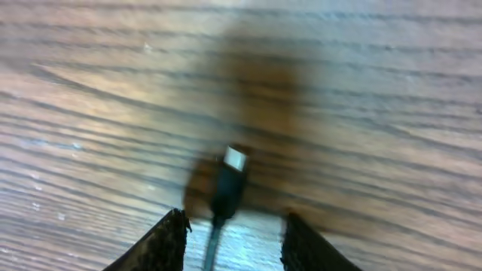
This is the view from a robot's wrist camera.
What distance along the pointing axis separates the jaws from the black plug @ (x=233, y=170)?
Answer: 10 mm in the pointing direction.
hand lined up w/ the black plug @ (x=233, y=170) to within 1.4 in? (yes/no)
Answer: yes
